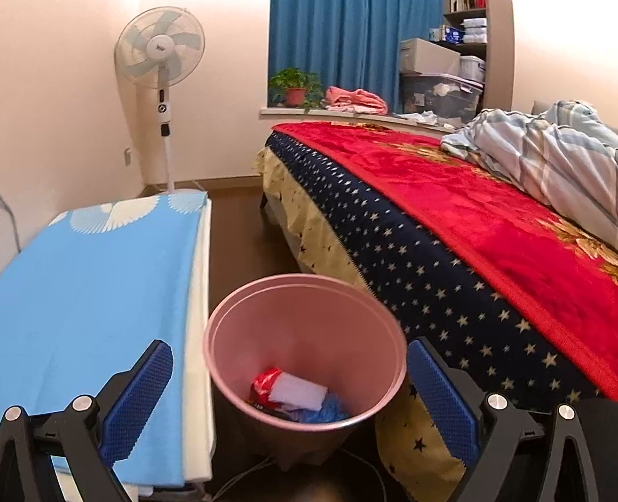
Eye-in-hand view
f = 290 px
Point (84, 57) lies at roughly 617mm from the camera.
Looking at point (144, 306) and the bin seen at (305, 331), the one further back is the bin seen at (305, 331).
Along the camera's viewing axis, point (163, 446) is 185mm out.
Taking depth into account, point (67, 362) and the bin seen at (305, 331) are 364mm apart.
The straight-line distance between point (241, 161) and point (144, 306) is 1522mm.
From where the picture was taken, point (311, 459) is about 382mm away.
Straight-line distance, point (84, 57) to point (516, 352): 1321mm.
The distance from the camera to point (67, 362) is 236mm.
